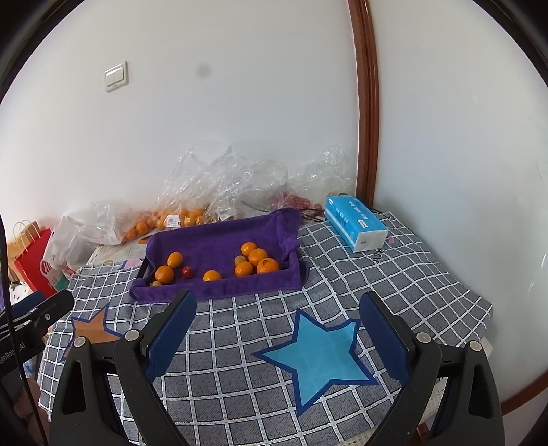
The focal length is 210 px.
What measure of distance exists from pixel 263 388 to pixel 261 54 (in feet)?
2.474

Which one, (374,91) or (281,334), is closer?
(281,334)

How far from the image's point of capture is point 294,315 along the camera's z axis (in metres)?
0.319

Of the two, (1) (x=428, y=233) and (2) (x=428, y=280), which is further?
(1) (x=428, y=233)

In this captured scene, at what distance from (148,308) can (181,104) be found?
0.535 metres

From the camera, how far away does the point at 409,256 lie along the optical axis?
0.396 metres

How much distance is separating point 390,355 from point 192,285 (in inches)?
13.22

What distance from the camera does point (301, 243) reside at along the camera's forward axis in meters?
0.476

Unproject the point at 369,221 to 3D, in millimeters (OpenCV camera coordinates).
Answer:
(198, -28, 428)

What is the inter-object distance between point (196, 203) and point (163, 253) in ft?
0.582

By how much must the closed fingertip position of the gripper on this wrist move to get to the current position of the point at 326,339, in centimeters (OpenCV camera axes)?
(6.9, 11.7, 14.5)

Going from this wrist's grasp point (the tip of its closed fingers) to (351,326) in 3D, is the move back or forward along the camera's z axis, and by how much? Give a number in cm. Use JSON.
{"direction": "forward", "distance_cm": 14.8}

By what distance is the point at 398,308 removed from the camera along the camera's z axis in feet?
0.983

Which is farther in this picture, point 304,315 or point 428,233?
point 428,233

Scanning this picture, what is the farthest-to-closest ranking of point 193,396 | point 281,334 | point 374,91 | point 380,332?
point 374,91 → point 281,334 → point 193,396 → point 380,332

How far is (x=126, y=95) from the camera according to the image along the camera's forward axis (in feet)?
1.339

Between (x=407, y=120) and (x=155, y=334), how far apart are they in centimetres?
66.0

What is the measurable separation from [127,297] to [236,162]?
453mm

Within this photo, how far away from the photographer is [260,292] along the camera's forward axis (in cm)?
36.3

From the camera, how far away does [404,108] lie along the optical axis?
0.435 meters

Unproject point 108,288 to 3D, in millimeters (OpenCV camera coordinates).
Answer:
(-399, 128, 366)

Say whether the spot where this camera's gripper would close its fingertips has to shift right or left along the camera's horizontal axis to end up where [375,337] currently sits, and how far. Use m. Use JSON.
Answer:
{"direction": "right", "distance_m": 0.047}

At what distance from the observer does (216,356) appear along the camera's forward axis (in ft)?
0.844

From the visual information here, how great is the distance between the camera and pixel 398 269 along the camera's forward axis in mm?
371

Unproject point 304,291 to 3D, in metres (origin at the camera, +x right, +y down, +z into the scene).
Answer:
(0.047, 0.101, 0.361)

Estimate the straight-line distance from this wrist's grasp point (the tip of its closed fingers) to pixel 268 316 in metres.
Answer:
0.215

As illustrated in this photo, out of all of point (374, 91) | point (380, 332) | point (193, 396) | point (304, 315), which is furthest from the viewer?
point (374, 91)
